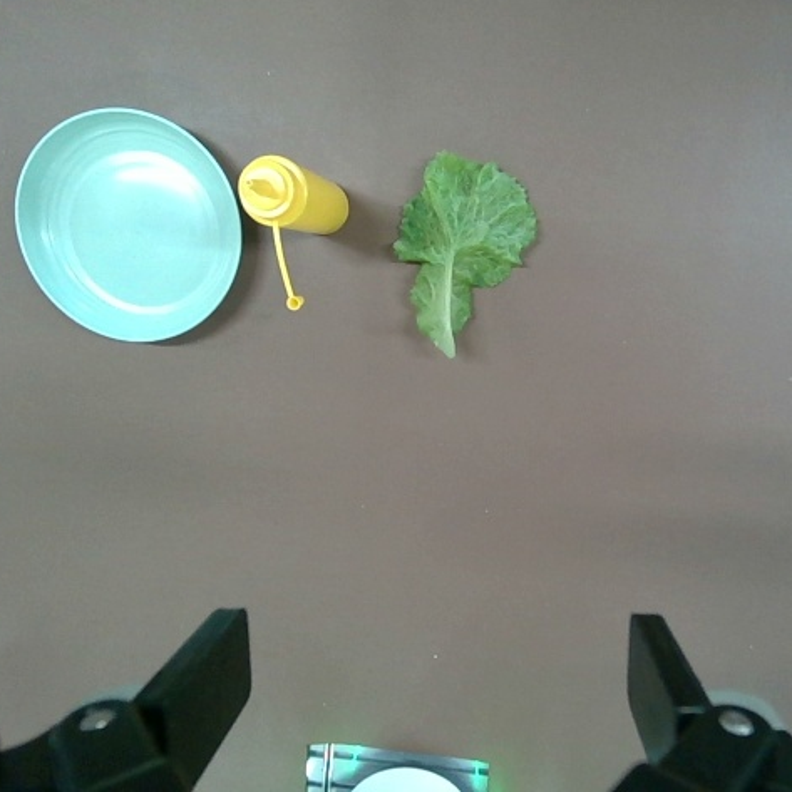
> sideways + vertical offset from gripper axis to the yellow squeeze bottle seen at (x=280, y=193)
[centimetres] Roughly is fine.
13 centimetres left; 16 centimetres up.
> What's the distance from the claw tips to the leaf seen at (x=468, y=231), in centimetres? Roughly is fine.
About 45 centimetres.
> What's the along-axis gap between the gripper tips and the yellow squeeze bottle seen at (x=280, y=193), in centimetres? Roughly is fine.
About 29 centimetres.
